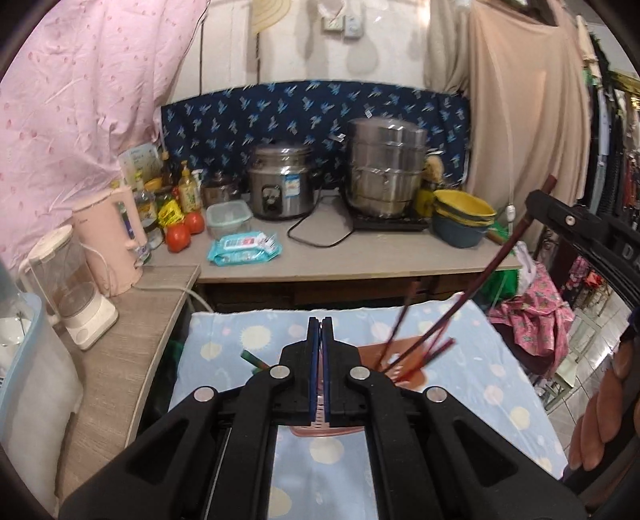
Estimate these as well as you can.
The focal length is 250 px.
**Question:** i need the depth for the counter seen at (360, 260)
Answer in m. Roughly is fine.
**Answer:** 0.67 metres, roughly.

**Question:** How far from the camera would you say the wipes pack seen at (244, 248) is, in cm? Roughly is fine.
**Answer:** Looks like 63 centimetres.

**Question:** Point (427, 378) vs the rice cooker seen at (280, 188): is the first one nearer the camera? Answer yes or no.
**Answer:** Yes.

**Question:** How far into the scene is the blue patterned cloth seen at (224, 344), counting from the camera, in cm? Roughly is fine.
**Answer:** 43 centimetres.

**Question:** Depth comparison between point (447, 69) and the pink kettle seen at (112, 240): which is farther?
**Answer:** point (447, 69)

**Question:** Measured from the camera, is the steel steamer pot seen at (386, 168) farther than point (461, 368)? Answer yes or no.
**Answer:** Yes.

